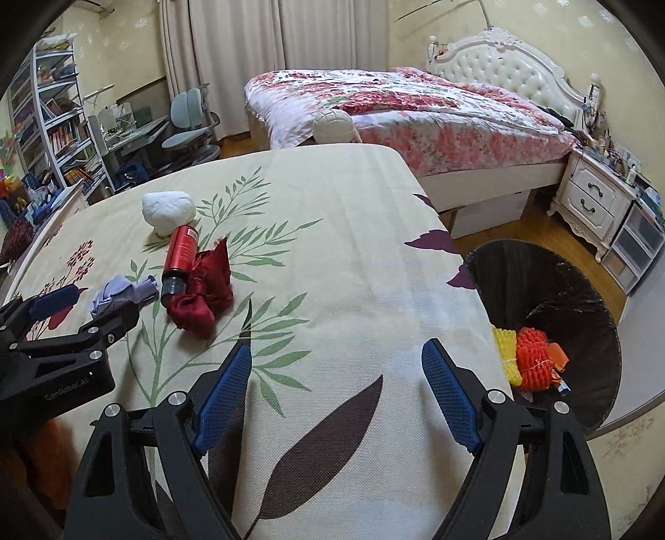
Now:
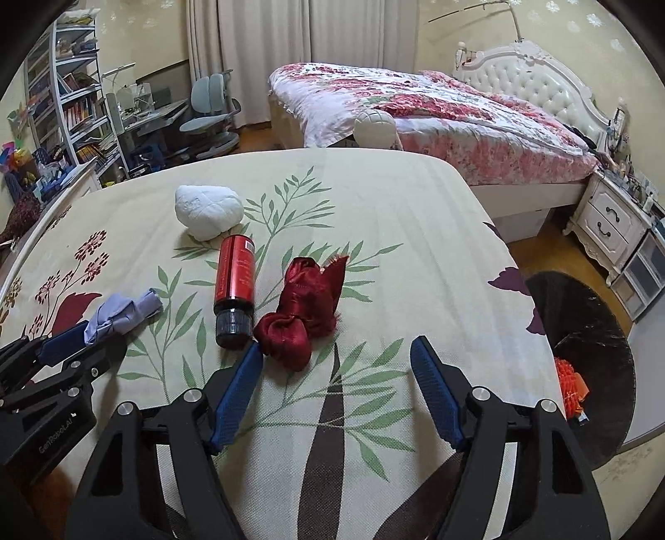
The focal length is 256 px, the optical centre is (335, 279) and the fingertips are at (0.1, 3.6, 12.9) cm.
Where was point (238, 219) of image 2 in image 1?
[191, 215]
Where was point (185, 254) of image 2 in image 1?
[151, 248]
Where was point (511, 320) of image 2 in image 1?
[429, 276]
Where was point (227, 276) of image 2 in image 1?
[171, 256]
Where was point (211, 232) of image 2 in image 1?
[170, 228]
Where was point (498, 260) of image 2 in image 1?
[422, 224]
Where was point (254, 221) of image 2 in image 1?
[205, 216]
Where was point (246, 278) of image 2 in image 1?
[185, 255]
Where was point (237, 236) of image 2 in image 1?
[183, 226]
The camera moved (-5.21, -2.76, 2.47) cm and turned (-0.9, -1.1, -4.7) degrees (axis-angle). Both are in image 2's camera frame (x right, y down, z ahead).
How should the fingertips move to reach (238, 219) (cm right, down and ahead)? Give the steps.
Same point in image 1: (191, 215)
Lens distortion: too large to triangulate
Estimated depth ~ 18.7 cm
Right of the camera ~ -7.7 cm
Down from the camera ~ -4.7 cm
From the fingertips = (right, down, depth) - fingertips = (-7.7, -4.7, 18.7) - (0.1, 3.6, 12.9) = (-7.8, -8.3, 5.8) cm
If I closed now, would that point be between the fingertips? no
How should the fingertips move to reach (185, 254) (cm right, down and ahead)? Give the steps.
Same point in image 1: (151, 248)
Lens distortion: too large to triangulate
Estimated depth ~ 17.8 cm
Right of the camera ~ -12.0 cm
Down from the camera ~ -2.0 cm
From the fingertips = (right, down, depth) - fingertips = (-12.0, -2.0, 17.8) - (0.1, 3.6, 12.9) = (-12.1, -5.6, 4.9) cm
If I closed now, would that point be between the fingertips? no
